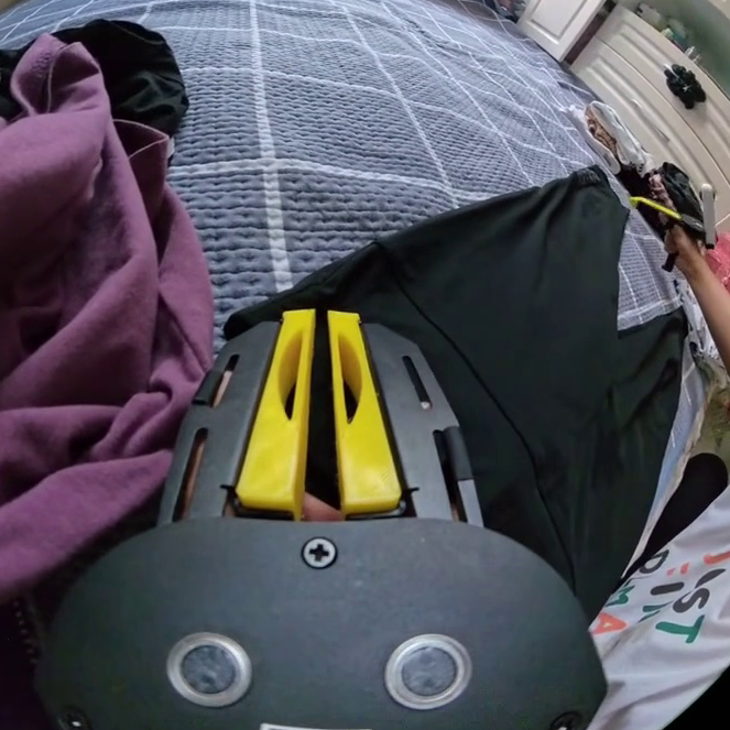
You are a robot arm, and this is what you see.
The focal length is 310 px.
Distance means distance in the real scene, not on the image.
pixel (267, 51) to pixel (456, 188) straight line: 11.1in
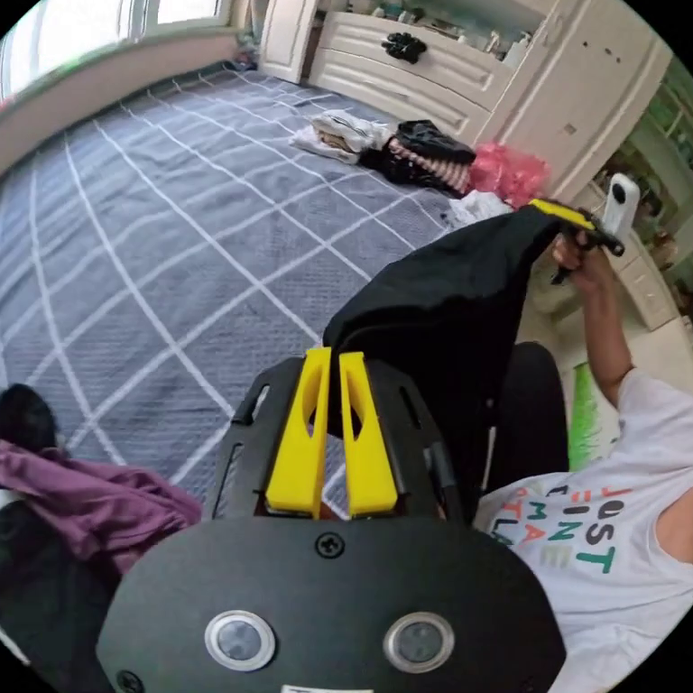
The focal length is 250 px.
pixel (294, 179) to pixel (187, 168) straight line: 12.2in
